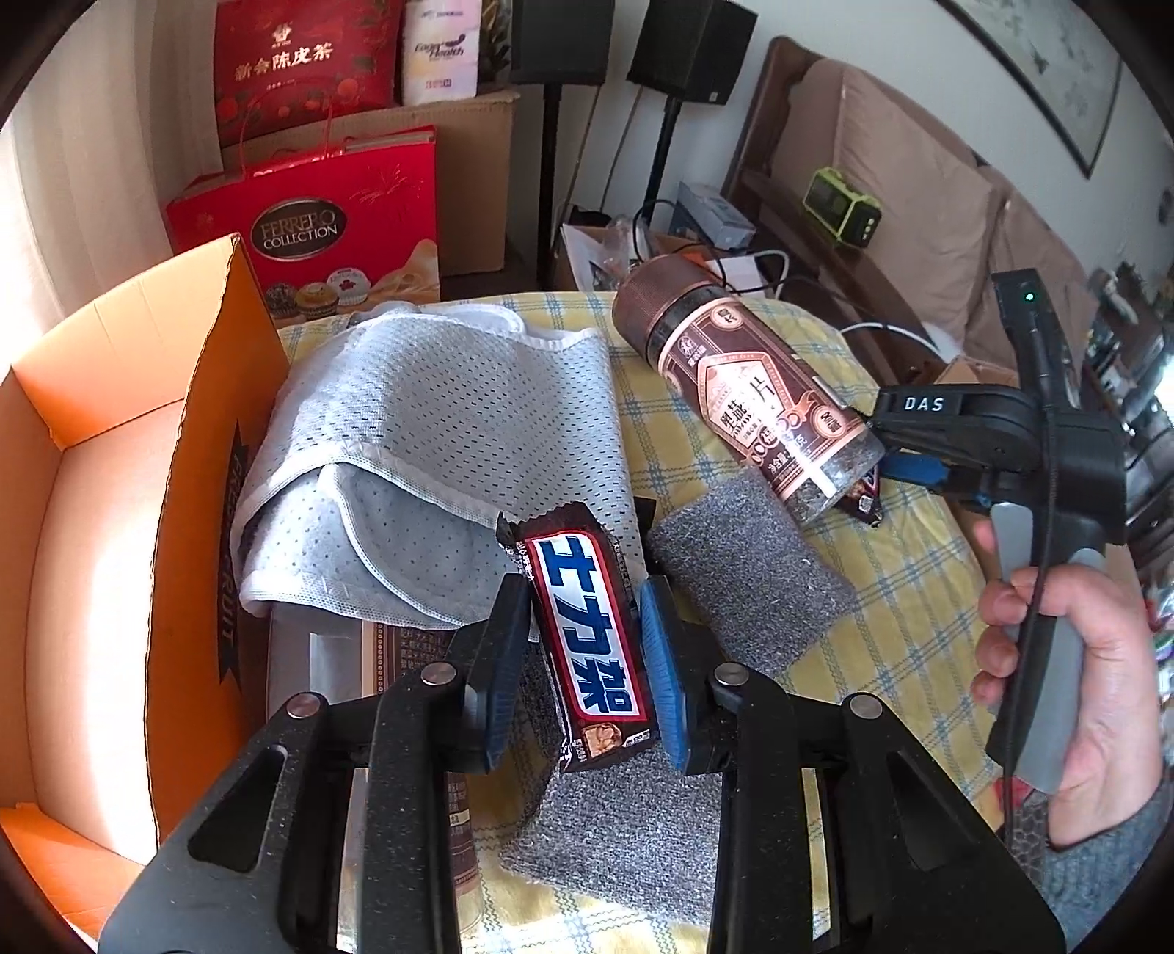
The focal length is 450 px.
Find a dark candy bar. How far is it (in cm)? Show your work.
Pixel: (572, 561)
Opposite edges: (542, 644), (636, 619)
Span in the image = √((636 − 542)² + (644 − 619)²) = 97 px
Physical span ≈ 2.5 cm
Depth = focal length × physical span ÷ span in the image = 450 × 2.5 ÷ 97 = 11.6 cm
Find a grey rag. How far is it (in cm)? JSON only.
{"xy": [629, 833], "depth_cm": 10.7}
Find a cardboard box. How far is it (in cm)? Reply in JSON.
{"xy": [475, 127], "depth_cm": 40.8}
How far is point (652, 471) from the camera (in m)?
0.222
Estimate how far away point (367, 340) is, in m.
0.159
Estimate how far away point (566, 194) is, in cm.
76.4
